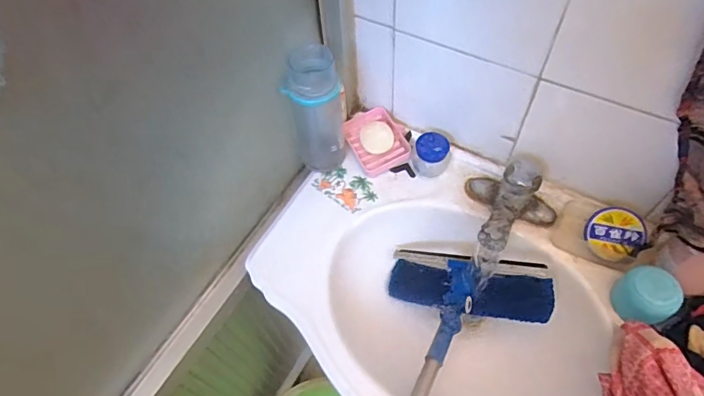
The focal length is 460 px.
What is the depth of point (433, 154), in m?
0.665
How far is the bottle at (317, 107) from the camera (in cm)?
65.8
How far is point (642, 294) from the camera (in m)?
0.529
